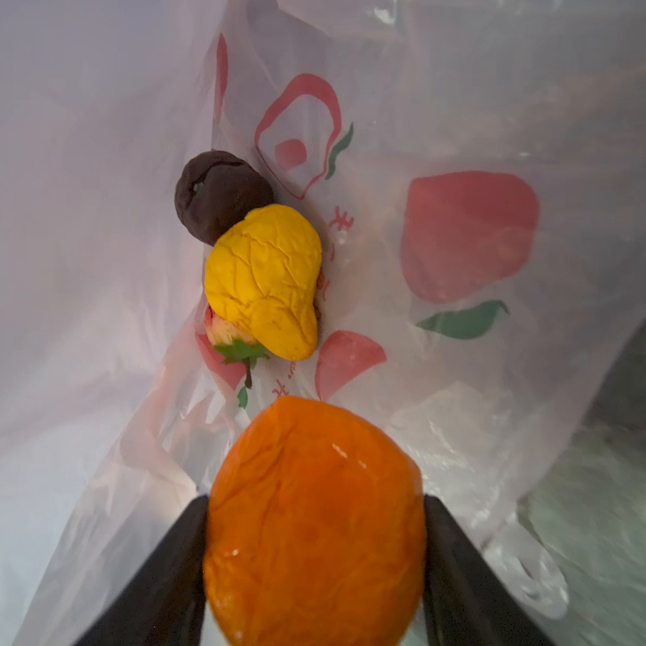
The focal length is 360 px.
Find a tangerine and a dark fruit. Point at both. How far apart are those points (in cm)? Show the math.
Tangerine: at (309, 559), depth ≈ 7.6 cm
Dark fruit: at (214, 189), depth ≈ 20.6 cm
Difference in the image plane ≈ 12.6 cm
Depth difference = 20.6 − 7.6 = 13.0 cm
Distance = √(difference in the image plane² + depth difference²) = √(12.6² + 13.0²) = 18.1 cm
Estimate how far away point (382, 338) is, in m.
0.177
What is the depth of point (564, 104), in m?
0.110
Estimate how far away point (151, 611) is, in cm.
6.2
